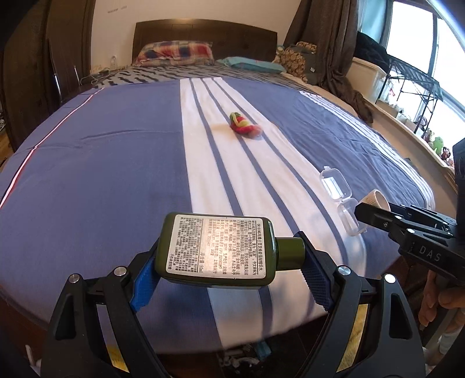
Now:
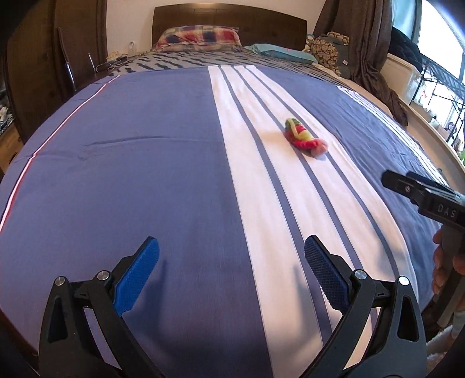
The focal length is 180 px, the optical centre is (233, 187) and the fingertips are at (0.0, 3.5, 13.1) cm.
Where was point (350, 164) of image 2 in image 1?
[286, 142]
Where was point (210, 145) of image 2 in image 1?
[172, 135]
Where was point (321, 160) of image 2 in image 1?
[257, 140]
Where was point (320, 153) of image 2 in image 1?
[256, 135]
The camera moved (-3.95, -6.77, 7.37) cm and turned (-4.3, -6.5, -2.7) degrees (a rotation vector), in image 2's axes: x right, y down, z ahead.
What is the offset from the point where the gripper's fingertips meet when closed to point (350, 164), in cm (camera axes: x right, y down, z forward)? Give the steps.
Match in image 1: (286, 142)
Lens distortion: too large to triangulate
Depth by eye ~ 23.4 cm
Right of the camera ~ 18.3 cm
Down from the camera ~ -3.6 cm
From the fingertips = (right, down, depth) - fingertips = (18.3, -3.6, 23.4) - (0.0, 3.5, 13.1) = (18.3, -7.1, 10.3) cm
Would the fingertips close on that exact spot? no
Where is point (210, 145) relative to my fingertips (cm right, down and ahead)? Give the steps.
Match in image 1: (172, 135)
Lens distortion: too large to triangulate
Depth by eye ~ 22.8 cm
Right of the camera ~ -3.0 cm
Down from the camera ~ -5.5 cm
From the fingertips = (right, down, depth) - fingertips = (-3.0, -5.5, 22.8) - (0.0, 3.5, 13.1) = (-3.0, -9.0, 9.7) cm
Would the fingertips close on that exact spot? no
